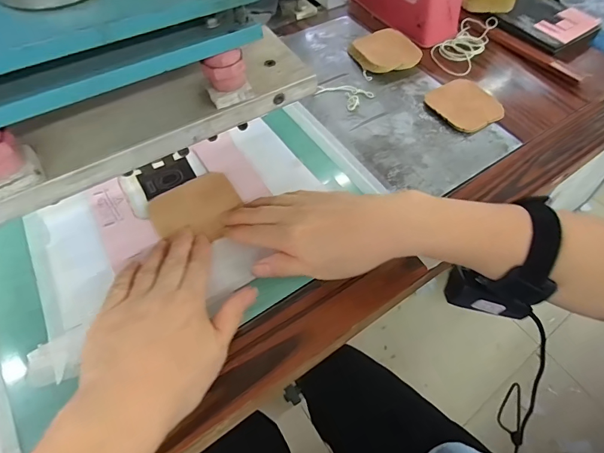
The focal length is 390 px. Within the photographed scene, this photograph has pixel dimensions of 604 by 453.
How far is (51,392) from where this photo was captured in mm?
320

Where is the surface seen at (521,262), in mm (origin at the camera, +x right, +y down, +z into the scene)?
(154, 25, 255)

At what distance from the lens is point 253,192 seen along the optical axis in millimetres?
402

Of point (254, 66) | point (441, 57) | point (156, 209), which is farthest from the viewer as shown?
point (441, 57)

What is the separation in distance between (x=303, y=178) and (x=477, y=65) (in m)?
0.31

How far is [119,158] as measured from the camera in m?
0.30

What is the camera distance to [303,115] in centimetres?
46.2

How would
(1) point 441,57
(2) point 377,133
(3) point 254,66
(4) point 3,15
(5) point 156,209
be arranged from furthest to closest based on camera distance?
(1) point 441,57
(2) point 377,133
(5) point 156,209
(3) point 254,66
(4) point 3,15

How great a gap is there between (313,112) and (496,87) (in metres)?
0.25

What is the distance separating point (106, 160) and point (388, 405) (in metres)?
0.51

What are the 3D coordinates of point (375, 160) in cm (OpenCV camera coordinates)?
(8.2, -7.3, 41.7)

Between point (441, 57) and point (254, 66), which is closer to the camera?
point (254, 66)

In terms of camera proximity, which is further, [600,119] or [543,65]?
[543,65]

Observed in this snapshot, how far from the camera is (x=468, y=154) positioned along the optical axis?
0.41 meters

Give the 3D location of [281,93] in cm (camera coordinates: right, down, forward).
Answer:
(-1.6, -11.6, 33.3)

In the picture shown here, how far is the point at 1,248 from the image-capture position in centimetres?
39.7

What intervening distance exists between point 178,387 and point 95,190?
0.833 feet

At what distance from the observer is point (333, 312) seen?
330 millimetres

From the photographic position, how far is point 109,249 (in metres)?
0.38

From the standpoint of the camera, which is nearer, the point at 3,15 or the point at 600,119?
the point at 3,15

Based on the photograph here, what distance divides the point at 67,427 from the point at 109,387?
0.02 meters

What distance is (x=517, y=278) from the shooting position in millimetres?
267

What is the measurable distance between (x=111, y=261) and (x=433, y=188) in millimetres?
312
